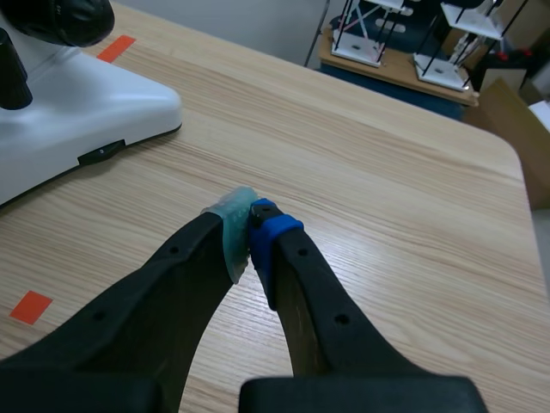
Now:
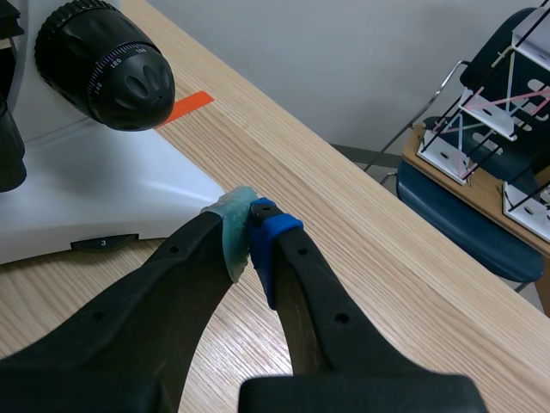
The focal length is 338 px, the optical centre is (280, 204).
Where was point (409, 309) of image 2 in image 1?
[345, 139]
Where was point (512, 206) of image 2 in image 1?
[424, 70]
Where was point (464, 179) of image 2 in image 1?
[378, 61]
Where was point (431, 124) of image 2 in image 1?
[336, 23]
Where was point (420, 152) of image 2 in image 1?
[334, 51]
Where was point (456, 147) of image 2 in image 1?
[363, 36]
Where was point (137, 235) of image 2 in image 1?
[123, 140]
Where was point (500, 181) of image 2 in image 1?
[410, 54]
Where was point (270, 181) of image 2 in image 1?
[208, 85]
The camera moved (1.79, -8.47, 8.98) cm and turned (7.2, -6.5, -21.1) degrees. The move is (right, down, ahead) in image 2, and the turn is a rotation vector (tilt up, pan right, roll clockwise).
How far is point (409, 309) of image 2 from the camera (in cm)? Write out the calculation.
Same point in image 1: (345, 139)
Lens distortion: small
Without the rotation = (345, 139) rotated by (-7.2, 6.5, 21.1) degrees = (396, 215)
Disparity in y = 215 - 309 = -94 px
Pixels from centre = 215 - 204 = 11 px
Depth = (focal length * move down - pixels from centre * move ahead) / disparity = (338 * (-8.47) - 11 * 8.98) / (-94) = (-2862.86 - 98.78) / (-94) = -2961.64 / (-94) = 31.5 cm
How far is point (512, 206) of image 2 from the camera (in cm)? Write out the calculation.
Same point in image 1: (424, 70)
Lens distortion: small
Without the rotation = (424, 70) rotated by (-7.2, 6.5, 21.1) degrees = (499, 178)
Disparity in y = 178 - 206 = -28 px
Pixels from centre = 178 - 204 = -26 px
Depth = (focal length * move down - pixels from centre * move ahead) / disparity = (338 * (-8.47) - (-26) * 8.98) / (-28) = (-2862.86 - (-233.48)) / (-28) = -2629.38 / (-28) = 93.9 cm
